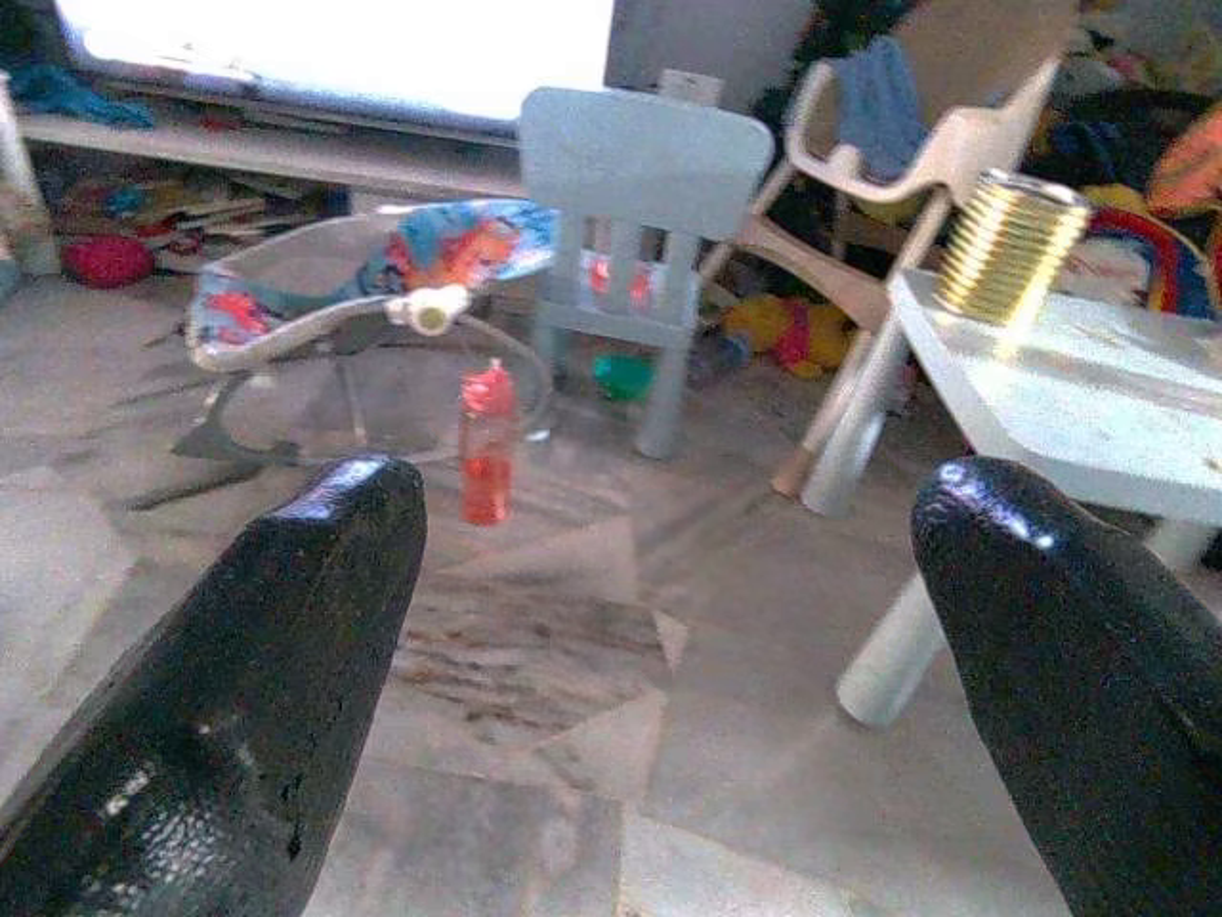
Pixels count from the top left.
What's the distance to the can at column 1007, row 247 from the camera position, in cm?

I'd say 102.0 centimeters.

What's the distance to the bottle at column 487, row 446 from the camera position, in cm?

I'd say 116.7 centimeters.

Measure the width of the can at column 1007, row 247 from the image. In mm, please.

I'd put it at 147 millimeters.

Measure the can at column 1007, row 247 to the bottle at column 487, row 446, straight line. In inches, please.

roughly 30.2 inches

